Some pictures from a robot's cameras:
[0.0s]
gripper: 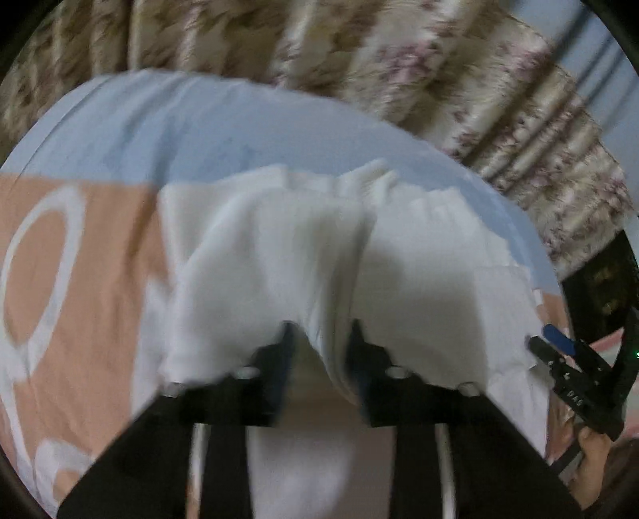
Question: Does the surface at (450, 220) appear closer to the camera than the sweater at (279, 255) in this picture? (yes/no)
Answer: No.

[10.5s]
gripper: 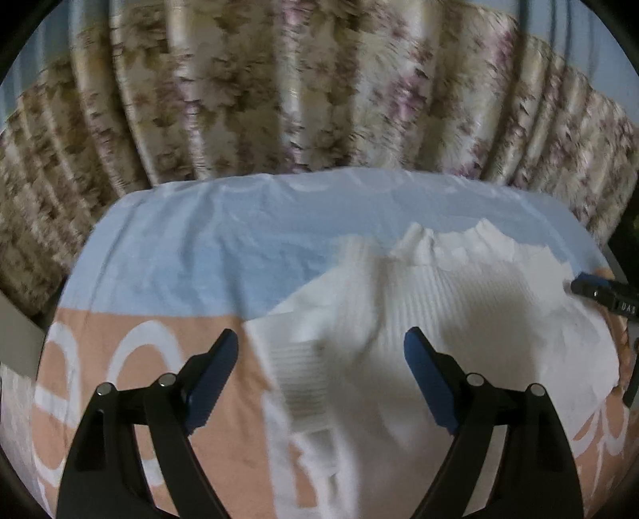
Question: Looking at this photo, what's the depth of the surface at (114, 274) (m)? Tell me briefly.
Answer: It's about 0.221 m away.

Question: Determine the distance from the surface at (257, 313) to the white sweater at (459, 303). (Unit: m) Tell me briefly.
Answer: Around 0.192 m, point to point.

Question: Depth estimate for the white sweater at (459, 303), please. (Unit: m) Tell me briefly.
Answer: The depth is 0.210 m.

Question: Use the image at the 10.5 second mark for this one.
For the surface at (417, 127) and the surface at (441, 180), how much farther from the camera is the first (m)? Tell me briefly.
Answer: Looks like 0.070 m.

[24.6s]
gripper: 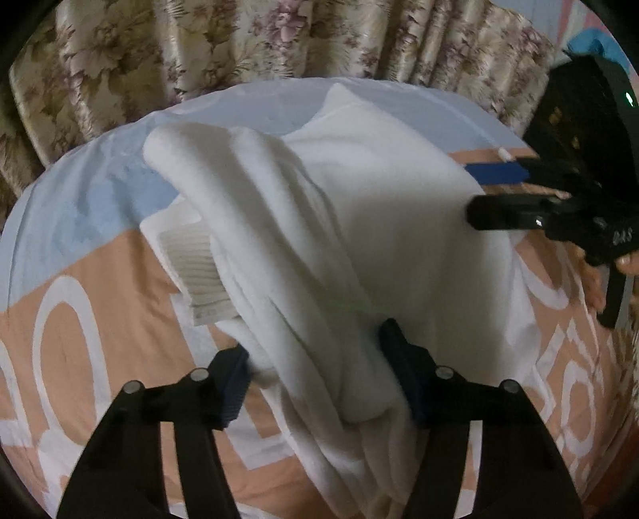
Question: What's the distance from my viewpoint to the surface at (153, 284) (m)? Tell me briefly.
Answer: Roughly 0.131 m from the viewpoint.

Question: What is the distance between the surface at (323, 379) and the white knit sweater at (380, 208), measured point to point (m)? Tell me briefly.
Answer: Best guess: 0.087 m.

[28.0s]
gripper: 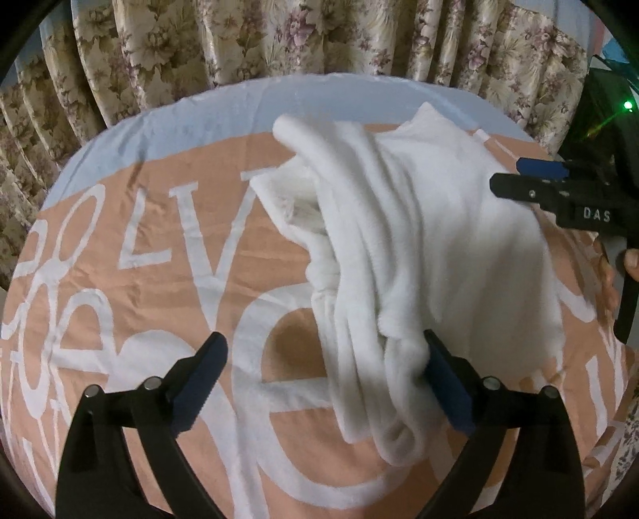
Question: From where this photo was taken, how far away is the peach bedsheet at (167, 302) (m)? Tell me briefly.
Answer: Somewhere near 0.151 m.

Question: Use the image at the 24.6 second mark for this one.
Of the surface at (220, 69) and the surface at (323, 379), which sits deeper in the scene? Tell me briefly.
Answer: The more distant is the surface at (220, 69).

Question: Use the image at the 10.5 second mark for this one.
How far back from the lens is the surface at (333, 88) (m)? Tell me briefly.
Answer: Approximately 0.435 m.

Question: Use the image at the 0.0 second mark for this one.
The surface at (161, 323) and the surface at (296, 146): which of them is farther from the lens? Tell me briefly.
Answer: My answer is the surface at (296, 146).

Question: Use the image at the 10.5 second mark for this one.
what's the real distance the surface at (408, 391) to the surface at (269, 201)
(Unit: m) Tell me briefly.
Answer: That's roughly 0.263 m.

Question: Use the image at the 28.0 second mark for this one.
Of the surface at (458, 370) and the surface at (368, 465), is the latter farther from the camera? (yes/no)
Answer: Yes.

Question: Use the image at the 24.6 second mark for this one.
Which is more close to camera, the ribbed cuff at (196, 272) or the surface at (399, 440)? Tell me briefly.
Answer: Should be the surface at (399, 440).

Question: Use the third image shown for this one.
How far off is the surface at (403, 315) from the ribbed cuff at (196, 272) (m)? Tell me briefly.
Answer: Looks like 0.100 m.

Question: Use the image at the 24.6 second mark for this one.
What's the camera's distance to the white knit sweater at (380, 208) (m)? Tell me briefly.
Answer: Roughly 0.124 m.

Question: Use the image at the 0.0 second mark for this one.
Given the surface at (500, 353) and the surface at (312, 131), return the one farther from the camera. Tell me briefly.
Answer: The surface at (312, 131) is further away.

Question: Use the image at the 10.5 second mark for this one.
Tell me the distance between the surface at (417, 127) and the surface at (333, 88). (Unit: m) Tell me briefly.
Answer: Straight line: 0.200 m.

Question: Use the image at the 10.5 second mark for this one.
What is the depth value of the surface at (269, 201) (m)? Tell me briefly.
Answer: Somewhere near 0.306 m.

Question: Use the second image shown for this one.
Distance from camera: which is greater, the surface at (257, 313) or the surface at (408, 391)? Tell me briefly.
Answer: The surface at (257, 313) lies farther out.

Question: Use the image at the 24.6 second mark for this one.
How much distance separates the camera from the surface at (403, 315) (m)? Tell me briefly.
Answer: It's about 0.110 m away.

